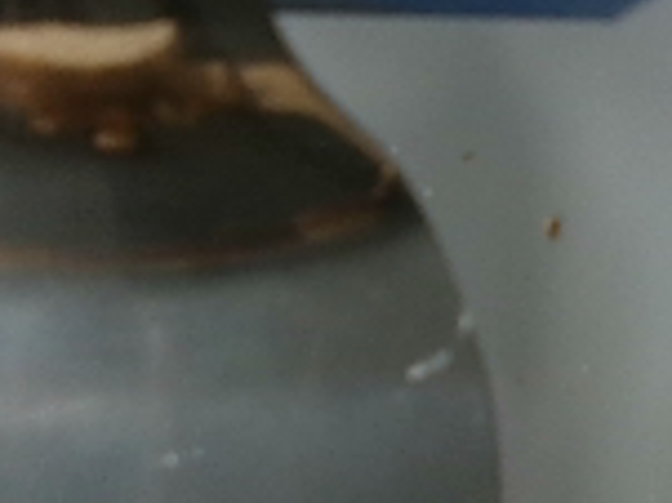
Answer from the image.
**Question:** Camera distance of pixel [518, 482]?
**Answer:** Looks like 0.151 m.

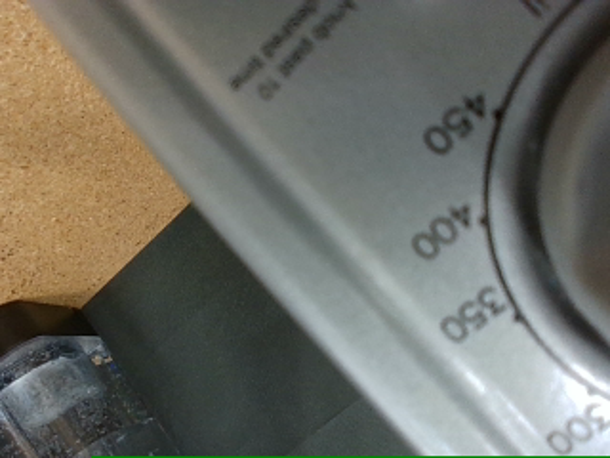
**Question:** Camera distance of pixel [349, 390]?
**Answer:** Looks like 0.417 m.

